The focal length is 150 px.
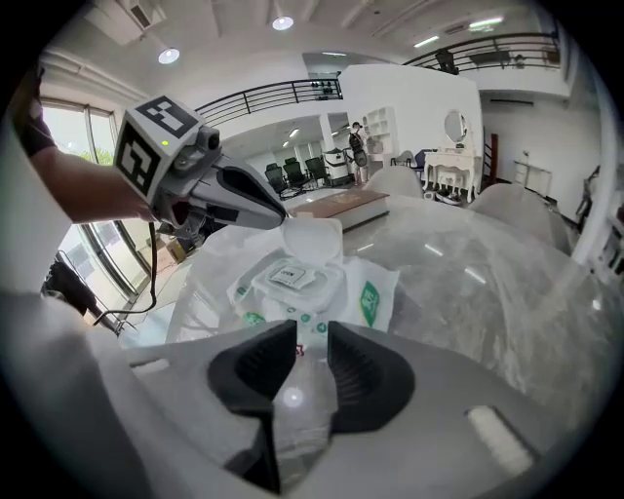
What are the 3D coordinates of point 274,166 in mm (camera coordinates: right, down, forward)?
(-1160, -2513, 4044)

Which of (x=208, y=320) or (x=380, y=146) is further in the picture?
(x=380, y=146)

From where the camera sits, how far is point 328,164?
13.948ft

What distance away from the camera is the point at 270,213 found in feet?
0.547

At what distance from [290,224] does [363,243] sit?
5.87 inches

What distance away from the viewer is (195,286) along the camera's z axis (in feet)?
0.953

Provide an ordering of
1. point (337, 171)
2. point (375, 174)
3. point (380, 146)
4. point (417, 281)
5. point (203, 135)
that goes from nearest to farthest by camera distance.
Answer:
point (203, 135) → point (417, 281) → point (375, 174) → point (380, 146) → point (337, 171)

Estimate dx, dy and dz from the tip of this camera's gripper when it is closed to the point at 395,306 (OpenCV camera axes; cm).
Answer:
(10.1, 1.3, 4.1)

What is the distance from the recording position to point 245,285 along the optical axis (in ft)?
0.562

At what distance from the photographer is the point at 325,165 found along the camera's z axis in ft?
14.316

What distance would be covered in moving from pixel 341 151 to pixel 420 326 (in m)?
5.146

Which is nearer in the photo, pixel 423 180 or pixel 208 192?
pixel 208 192

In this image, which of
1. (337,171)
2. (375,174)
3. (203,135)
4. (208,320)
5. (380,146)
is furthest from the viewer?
(337,171)

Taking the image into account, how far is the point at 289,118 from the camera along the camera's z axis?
3709 millimetres

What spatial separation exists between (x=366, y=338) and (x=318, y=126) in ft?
20.933

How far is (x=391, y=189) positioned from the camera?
2.042 ft

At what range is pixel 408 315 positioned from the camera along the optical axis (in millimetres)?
135

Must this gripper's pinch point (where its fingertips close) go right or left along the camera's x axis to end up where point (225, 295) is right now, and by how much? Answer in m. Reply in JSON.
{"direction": "left", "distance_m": 0.152}

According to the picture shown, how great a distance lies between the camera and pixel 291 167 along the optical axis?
13.726 feet

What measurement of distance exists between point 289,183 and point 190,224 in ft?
15.183

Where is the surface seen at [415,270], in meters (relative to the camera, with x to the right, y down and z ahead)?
(0.145, 0.031, 0.180)

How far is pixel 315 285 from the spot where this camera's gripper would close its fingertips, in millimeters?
43

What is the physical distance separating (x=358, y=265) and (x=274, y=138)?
20.845 feet

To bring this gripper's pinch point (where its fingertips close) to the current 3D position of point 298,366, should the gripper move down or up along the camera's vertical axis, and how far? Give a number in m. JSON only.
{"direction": "down", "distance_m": 0.064}

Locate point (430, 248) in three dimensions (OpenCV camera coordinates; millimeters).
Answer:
(198, -1, 207)

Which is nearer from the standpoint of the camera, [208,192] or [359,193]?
[208,192]

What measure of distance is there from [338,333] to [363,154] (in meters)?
4.653
